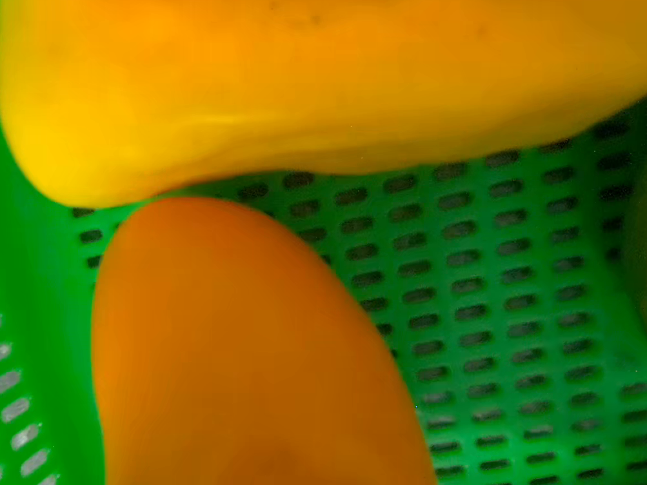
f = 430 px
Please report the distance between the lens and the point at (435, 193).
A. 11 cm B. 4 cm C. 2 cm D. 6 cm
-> A
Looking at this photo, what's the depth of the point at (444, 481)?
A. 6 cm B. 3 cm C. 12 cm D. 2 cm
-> C
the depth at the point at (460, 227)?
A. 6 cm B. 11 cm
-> B
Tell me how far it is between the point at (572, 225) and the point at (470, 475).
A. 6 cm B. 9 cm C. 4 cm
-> A
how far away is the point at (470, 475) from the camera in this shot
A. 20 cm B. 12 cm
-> B
